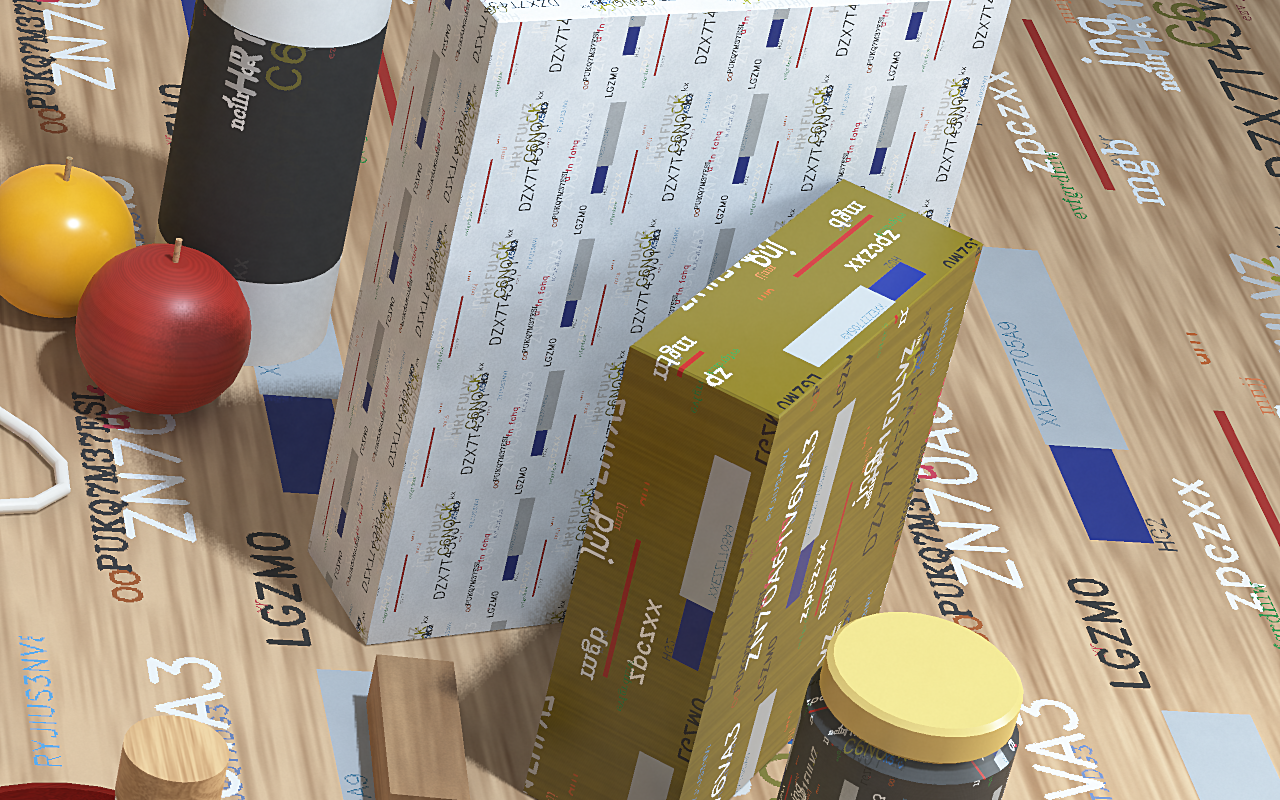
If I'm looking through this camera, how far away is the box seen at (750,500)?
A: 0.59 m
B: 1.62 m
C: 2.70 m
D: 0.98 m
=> B
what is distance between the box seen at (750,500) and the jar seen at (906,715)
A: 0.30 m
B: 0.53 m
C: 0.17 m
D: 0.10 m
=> D
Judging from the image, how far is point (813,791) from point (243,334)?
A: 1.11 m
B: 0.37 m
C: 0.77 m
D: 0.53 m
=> B
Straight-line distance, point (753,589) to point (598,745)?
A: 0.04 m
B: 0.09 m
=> B
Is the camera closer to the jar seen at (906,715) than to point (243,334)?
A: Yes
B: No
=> A
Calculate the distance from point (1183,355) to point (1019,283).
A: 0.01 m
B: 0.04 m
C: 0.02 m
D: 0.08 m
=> D
